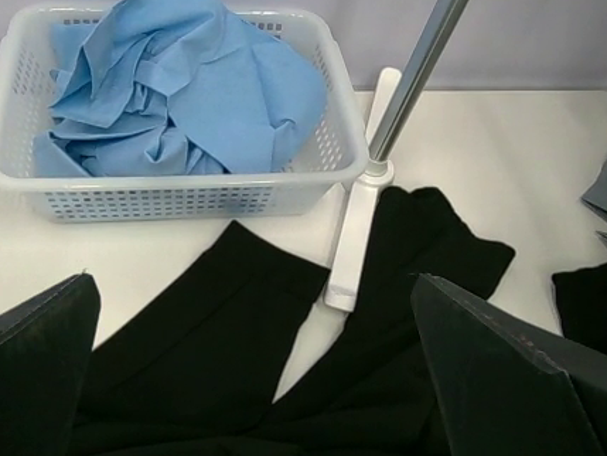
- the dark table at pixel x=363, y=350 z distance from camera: Not in this picture
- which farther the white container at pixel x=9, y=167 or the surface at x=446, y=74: The surface at x=446, y=74
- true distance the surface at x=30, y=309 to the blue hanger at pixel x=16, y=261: Not in the image
